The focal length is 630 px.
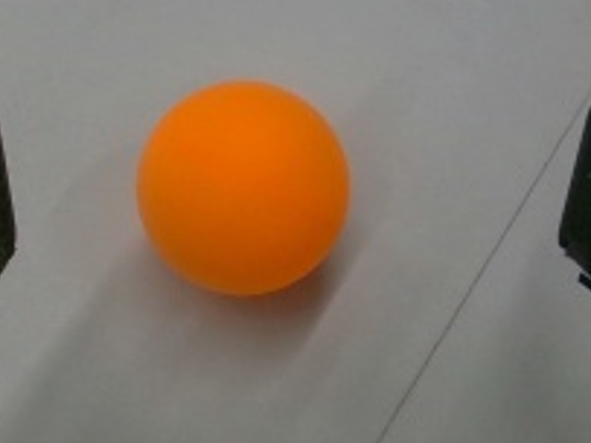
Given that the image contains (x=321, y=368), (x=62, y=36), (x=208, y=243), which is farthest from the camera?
(x=62, y=36)

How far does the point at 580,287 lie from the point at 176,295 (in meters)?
0.087

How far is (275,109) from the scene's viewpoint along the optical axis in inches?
4.19

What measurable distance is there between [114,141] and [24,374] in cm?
5.3

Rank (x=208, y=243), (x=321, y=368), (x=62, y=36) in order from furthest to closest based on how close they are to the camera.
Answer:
(x=62, y=36)
(x=321, y=368)
(x=208, y=243)

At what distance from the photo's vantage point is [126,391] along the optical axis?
0.122 metres

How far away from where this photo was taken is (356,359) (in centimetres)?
13.0

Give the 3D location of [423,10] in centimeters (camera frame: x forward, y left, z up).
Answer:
(16.6, -3.3, 5.5)

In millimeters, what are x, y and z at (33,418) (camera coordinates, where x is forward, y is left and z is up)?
(118, 50, -37)

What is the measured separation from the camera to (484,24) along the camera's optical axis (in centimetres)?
16.6

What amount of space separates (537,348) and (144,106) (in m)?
0.101

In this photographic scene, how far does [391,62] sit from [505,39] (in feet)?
0.105

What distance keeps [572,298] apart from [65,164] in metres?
0.114

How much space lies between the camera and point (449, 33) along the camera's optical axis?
0.164m

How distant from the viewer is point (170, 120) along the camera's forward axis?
0.106 meters

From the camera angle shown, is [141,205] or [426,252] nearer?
[141,205]

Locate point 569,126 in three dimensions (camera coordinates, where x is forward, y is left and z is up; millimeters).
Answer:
(157, -66, 23)

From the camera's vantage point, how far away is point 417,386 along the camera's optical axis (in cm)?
13.0

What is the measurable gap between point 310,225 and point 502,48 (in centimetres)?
8.8

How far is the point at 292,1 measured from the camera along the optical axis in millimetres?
162

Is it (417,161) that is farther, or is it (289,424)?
(417,161)

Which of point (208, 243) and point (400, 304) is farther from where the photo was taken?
point (400, 304)

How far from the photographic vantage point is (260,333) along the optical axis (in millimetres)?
130
